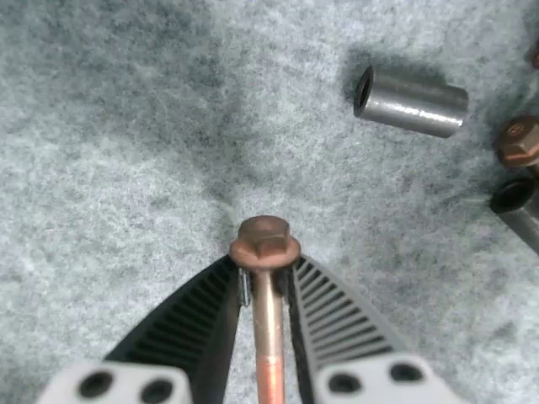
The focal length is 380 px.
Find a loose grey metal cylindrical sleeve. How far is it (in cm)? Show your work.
Pixel: (410, 101)
Endpoints: (356, 89), (464, 117)
Apparent span = sqrt((464 - 356)^2 + (117 - 89)^2) = 112 px
Physical span ≈ 3.7 cm
Distance = focal length * physical span / apparent span = 380 * 3.7 / 112 = 12.6 cm
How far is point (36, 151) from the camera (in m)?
0.14
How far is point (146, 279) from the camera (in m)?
0.16
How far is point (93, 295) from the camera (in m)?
0.16
